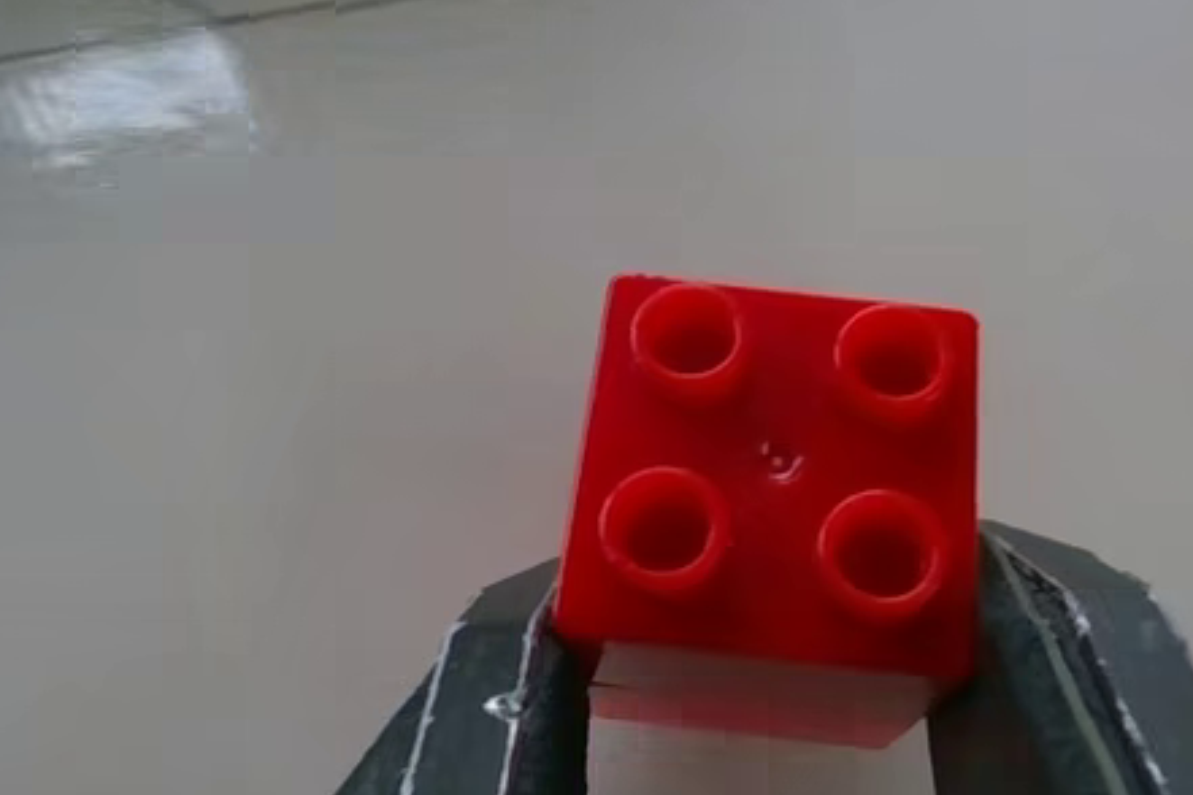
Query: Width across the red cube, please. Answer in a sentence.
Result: The width of the red cube is 3.0 cm.
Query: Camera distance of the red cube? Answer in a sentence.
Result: Relative to the camera, the red cube sits at a depth of 8.2 cm.
